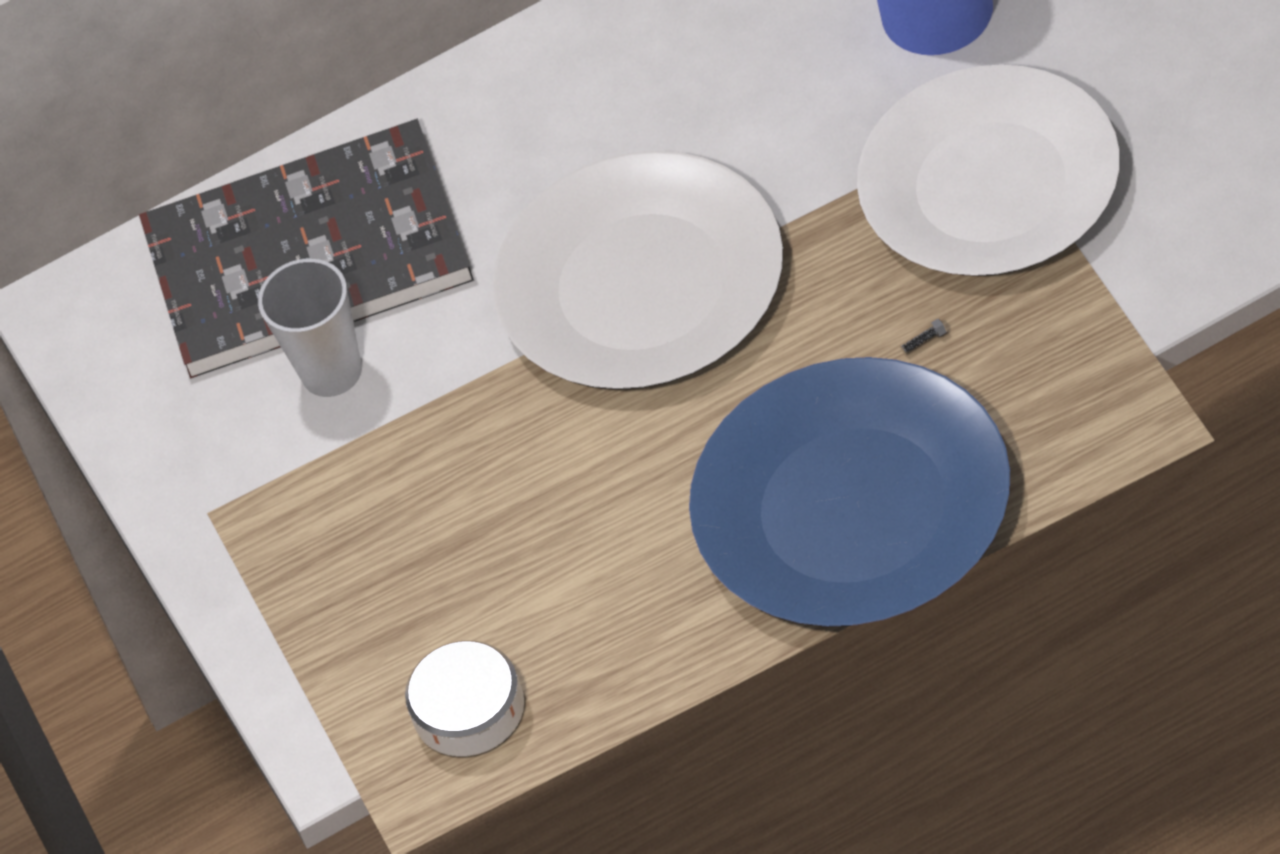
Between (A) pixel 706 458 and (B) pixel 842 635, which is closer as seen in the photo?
(A) pixel 706 458

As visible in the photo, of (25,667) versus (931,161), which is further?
(25,667)

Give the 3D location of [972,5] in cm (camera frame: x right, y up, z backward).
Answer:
(26.4, 33.4, -432.9)

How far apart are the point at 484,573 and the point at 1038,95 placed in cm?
58.9

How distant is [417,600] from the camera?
4.142m

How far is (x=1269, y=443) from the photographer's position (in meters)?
5.084

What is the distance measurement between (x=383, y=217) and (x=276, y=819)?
0.890 meters

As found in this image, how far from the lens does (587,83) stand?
14.454 feet

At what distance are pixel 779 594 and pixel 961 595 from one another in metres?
1.000

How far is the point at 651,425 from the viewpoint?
4.197 meters

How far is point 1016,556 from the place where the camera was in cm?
506.2

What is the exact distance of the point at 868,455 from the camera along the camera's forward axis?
414.0cm

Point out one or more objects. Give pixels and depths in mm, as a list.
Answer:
- can (464, 698): 4041 mm
- cup (313, 324): 4272 mm

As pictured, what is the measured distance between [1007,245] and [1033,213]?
3.8cm

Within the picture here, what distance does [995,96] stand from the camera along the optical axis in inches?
169.54

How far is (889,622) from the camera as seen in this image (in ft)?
16.553

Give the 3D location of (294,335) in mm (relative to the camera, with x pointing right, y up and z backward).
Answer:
(-265, 70, -4188)
